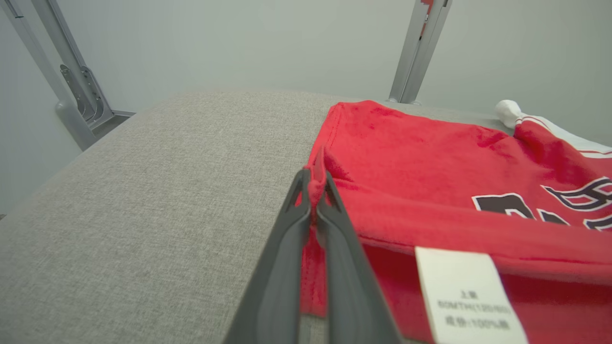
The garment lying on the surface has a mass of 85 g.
1. Say the depth of the white label @ (461, 293). Use a full sentence.
The white label @ (461, 293) sits 0.07 meters from the camera.
2. If I drew a straight line from pixel (159, 285) to the white label @ (461, 293), how long would it be? Use a full sentence.
The straight-line distance between pixel (159, 285) and the white label @ (461, 293) is 0.16 meters.
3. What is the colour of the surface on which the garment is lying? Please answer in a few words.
Mottled light grey.
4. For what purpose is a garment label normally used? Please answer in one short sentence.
It is normally used to provide information about a garment, such as its size and material.
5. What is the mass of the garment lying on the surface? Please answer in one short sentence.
The garment has a mass of 85 g.
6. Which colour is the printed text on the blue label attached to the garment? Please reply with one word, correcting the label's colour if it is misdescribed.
White.
